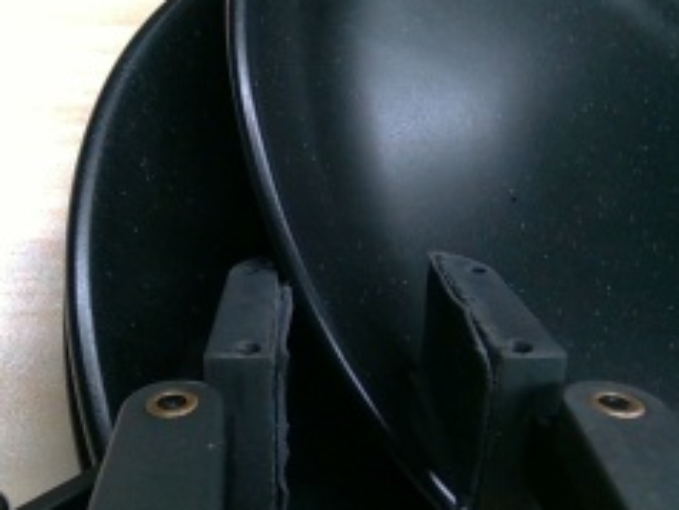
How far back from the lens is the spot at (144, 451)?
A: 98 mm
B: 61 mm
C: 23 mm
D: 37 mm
B

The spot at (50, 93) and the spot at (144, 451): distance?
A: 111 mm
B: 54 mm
A

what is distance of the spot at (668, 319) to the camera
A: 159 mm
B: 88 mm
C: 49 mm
A

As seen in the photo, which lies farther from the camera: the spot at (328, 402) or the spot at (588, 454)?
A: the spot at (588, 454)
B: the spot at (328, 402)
B

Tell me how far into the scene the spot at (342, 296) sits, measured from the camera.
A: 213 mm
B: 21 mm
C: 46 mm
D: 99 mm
D

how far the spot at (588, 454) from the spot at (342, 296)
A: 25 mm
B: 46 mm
B

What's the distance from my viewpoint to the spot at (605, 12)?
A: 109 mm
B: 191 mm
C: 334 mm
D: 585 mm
B

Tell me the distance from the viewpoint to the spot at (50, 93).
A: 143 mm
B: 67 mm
A

